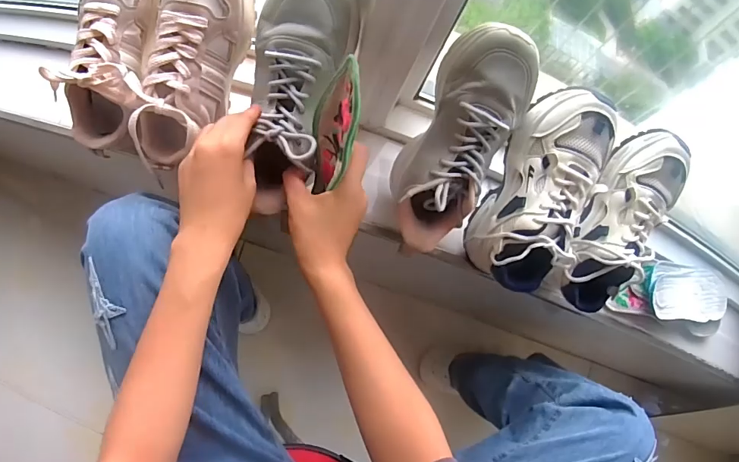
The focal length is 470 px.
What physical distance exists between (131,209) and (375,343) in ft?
0.798

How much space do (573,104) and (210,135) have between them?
33.6 centimetres

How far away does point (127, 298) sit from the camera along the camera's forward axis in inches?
14.00

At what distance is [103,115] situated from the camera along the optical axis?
44.7cm

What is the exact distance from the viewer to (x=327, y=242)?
0.396 meters

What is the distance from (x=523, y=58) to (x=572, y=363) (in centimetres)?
73.0

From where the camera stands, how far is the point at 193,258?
0.328 metres

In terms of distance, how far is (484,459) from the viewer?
49.4 centimetres

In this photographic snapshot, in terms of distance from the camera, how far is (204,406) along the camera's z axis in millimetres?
395

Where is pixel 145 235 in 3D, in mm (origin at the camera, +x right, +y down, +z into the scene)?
(-191, 2, 368)

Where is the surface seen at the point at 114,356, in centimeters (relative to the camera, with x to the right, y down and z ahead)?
(-22.4, 11.3, 36.0)

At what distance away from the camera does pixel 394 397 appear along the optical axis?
35.5 centimetres

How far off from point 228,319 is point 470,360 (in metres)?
0.422

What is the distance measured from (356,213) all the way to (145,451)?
259 millimetres

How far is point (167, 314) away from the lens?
1.031 ft

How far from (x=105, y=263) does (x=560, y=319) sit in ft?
2.631

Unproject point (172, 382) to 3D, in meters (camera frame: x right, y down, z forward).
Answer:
(-0.144, 0.115, 0.313)

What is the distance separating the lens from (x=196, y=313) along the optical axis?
0.330 m
